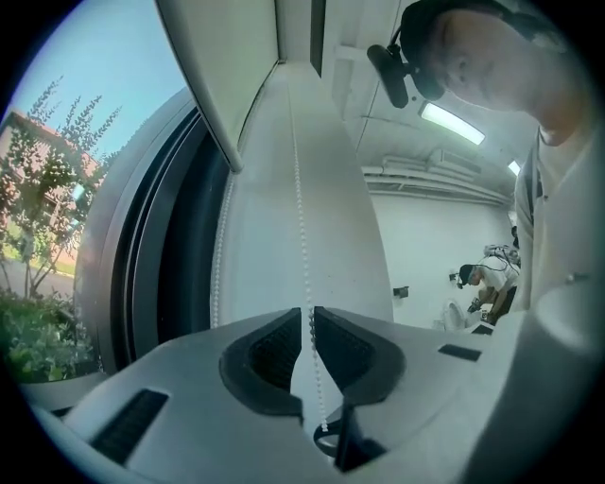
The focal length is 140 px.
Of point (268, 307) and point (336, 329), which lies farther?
point (268, 307)

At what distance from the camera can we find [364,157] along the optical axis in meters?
1.739

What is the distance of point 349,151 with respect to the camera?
22.2 centimetres

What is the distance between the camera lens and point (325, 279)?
0.161 meters

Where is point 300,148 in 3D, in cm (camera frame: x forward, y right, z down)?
(22.5, -0.7, -16.3)

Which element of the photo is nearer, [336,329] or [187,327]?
[336,329]

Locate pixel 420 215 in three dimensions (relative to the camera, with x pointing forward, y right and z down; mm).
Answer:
(1891, 1847, -418)

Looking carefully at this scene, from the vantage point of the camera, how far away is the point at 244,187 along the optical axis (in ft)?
0.672

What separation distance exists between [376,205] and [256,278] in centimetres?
218.9

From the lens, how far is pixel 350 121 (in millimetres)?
1258

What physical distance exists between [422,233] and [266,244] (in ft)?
7.984

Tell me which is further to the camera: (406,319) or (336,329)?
(406,319)

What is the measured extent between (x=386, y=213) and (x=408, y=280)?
3.252 ft

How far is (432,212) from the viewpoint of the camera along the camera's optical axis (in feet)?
6.277

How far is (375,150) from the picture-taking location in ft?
5.304

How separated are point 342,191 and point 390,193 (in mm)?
2288

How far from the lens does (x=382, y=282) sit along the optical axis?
15.7 centimetres

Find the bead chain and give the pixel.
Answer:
(302, 237)
